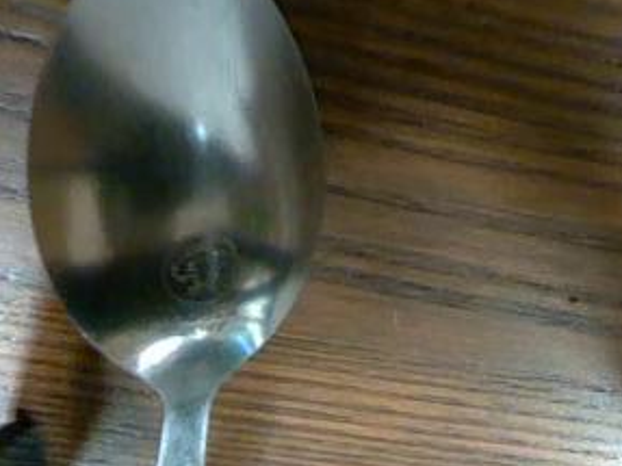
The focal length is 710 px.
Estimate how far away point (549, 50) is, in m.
0.072
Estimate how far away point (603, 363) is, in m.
0.091
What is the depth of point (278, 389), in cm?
9.3
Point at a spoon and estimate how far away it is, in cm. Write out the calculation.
Location: (174, 137)
Edge pixels: (44, 260), (308, 260)
Span in pixels = 308 - 44 = 264 px
True span ~ 2.6 cm
Depth = focal length * true span / span in pixels = 710 * 2.6 / 264 = 7.0 cm
